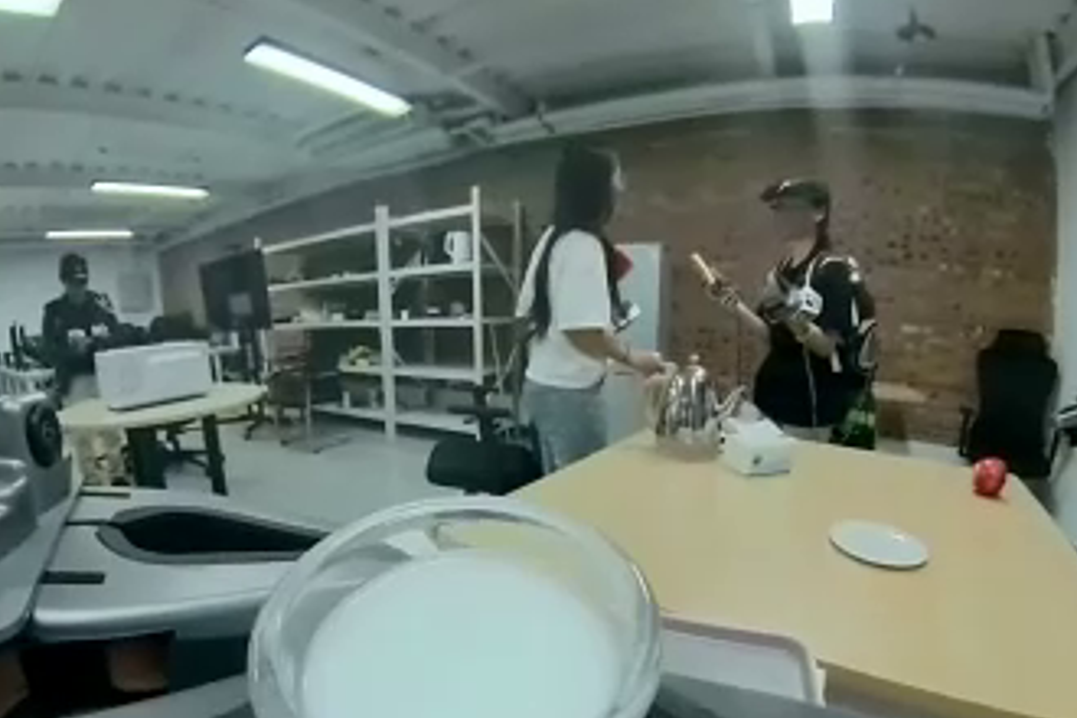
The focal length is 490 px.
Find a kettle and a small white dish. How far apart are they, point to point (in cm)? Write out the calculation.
Kettle: pixel (683, 403), depth: about 108.8 cm
Small white dish: pixel (873, 543), depth: about 63.0 cm
Gap across the image: about 27.3 cm
Depth gap = 108.8 - 63.0 = 45.8 cm
Total distance = sqrt(gap across the image^2 + depth gap^2) = sqrt(27.3^2 + 45.8^2) = 53.3 cm
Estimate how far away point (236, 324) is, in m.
4.115
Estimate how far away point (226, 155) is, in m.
4.266
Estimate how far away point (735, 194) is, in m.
2.946
